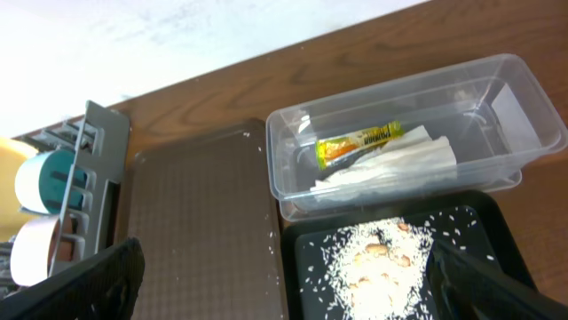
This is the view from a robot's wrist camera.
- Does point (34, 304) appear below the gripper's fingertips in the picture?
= yes
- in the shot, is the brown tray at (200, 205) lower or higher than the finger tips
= higher
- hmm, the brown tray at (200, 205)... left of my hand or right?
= left
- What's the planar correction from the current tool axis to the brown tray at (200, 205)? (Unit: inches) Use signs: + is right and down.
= -5.6, 8.2
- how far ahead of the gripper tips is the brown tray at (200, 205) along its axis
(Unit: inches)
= 13.5
